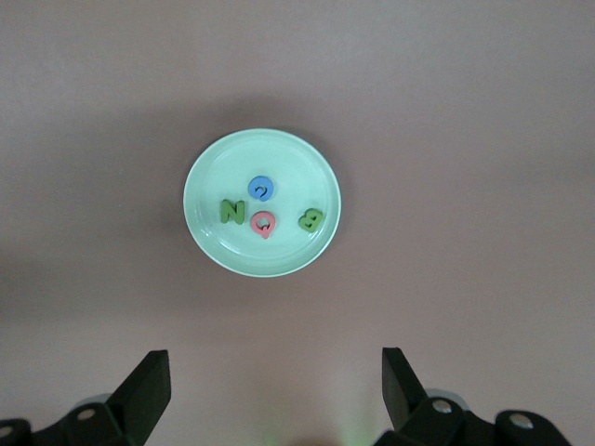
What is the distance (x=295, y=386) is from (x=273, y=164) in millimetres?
379

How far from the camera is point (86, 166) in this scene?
0.455 metres

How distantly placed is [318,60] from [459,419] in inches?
15.80

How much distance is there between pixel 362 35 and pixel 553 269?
0.436m

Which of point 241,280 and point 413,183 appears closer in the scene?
point 413,183

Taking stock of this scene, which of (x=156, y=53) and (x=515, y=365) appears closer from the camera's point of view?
(x=156, y=53)

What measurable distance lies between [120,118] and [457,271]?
501mm

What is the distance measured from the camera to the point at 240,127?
443mm

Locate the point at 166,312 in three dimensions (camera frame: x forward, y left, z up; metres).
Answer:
(0.540, 0.200, -0.133)

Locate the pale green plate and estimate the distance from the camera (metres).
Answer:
(279,255), 0.498 metres

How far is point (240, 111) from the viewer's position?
17.12 inches

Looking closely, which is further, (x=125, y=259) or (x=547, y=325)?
(x=547, y=325)

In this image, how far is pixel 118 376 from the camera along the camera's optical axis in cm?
58.3

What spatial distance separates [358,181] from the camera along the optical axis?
1.550 feet

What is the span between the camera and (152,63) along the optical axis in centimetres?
41.2

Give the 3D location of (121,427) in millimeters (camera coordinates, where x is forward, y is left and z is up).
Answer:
(111, 56, -64)

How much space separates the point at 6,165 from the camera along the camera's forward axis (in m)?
0.451

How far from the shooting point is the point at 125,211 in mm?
478
